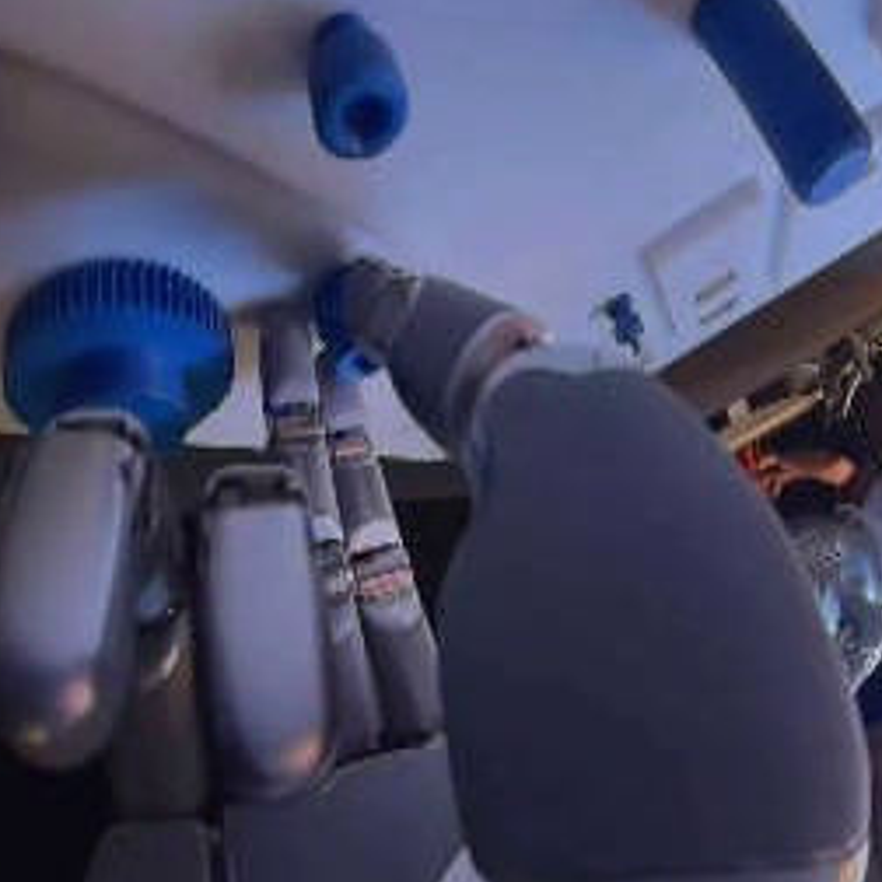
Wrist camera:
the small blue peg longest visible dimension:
1.8 centimeters
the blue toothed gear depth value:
8.3 centimeters
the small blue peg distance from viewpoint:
5.2 centimeters
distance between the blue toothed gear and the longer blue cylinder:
13.1 centimeters
